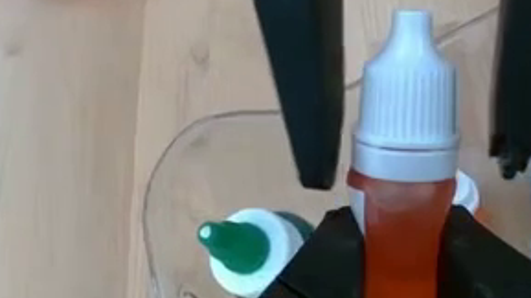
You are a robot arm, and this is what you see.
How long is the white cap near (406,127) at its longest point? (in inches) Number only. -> 1
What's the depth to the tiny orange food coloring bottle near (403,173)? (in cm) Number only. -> 9
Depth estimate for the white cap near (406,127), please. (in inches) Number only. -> 4
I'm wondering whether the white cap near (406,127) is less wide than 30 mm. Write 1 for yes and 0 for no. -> 1
